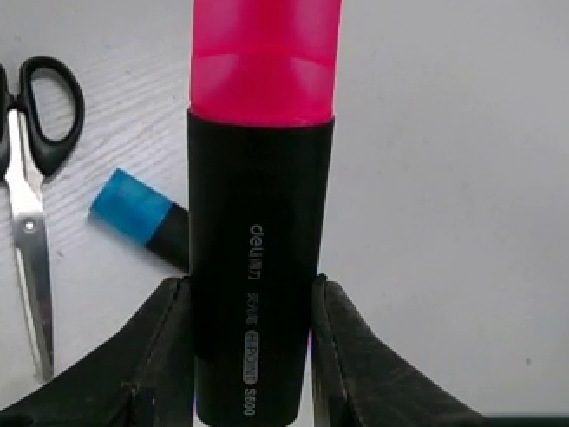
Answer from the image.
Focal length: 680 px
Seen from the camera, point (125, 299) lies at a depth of 12.7 in.
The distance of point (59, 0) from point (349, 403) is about 13.1 in.
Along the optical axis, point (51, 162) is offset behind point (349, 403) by 9.6 in.
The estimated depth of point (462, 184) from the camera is 16.4 in.
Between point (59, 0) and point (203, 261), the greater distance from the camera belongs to point (59, 0).
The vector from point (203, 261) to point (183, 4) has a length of 11.1 in.
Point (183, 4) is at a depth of 15.1 in.
